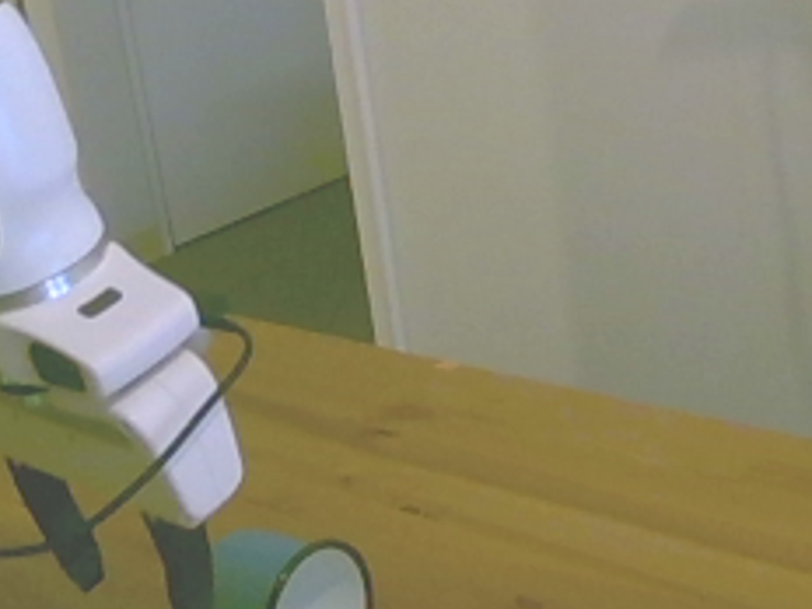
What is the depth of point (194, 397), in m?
0.64
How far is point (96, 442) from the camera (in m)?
0.67
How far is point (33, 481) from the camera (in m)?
0.74
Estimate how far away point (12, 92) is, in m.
0.60
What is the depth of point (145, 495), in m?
0.66
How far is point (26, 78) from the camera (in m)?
0.61
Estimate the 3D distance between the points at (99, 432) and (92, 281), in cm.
7.4
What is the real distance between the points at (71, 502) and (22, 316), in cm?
17.3
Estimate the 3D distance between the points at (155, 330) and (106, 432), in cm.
6.7
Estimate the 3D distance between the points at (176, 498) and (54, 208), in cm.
14.4
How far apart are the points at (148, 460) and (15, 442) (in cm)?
11.5
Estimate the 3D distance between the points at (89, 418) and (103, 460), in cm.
2.2
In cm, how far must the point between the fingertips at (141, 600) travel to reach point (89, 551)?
4.4
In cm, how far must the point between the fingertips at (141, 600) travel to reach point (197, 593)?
5.6
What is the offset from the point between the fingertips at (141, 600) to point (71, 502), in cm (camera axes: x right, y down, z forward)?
-3.9, -5.2, 0.6
